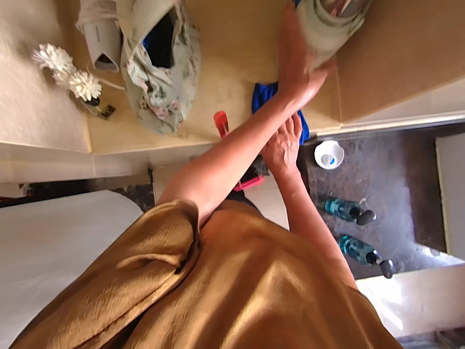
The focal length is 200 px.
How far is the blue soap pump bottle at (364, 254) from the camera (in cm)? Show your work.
Edge pixels: (335, 237), (394, 270)
Physical span ≈ 19.9 cm
Span in the image = sqrt((394 - 335)^2 + (270 - 237)^2) = 68 px
Distance from the camera = focal length * physical span / span in the image = 200 * 19.9 / 68 = 58.5 cm
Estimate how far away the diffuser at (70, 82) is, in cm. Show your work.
Edge pixels: (37, 48), (114, 110)
Physical span ≈ 17.3 cm
Span in the image = sqrt((114 - 37)^2 + (110 - 48)^2) = 99 px
Distance from the camera = focal length * physical span / span in the image = 200 * 17.3 / 99 = 34.9 cm
